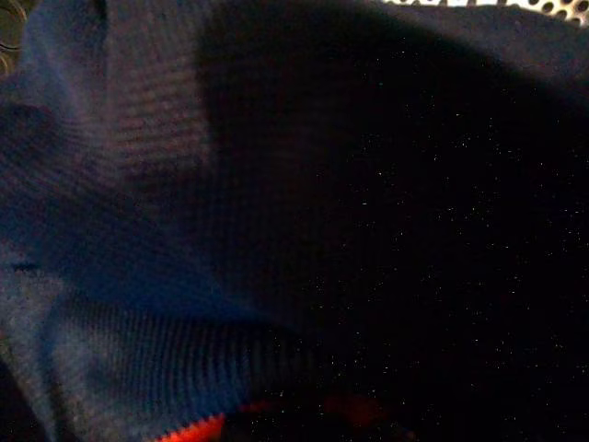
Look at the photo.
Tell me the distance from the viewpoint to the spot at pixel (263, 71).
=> Estimated at 2 inches.
